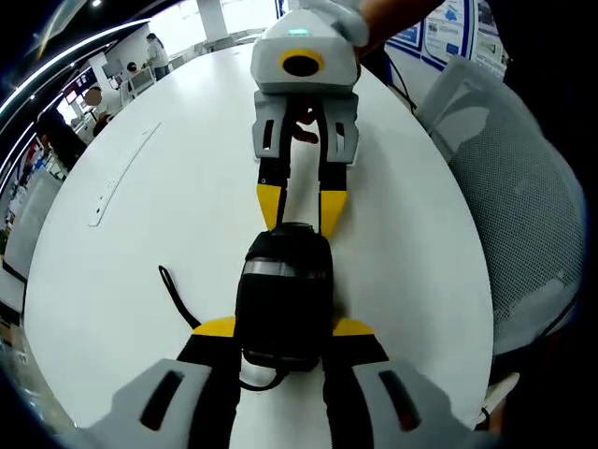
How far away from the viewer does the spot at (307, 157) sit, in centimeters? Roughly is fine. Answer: ~25 cm.
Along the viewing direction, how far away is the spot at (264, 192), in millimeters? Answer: ~169 mm.
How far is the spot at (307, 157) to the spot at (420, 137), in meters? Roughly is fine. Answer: ~0.21 m.
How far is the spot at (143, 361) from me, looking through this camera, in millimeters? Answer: ~141 mm.
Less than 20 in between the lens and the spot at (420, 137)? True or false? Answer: True.
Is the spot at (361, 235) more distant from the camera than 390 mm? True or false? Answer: False.
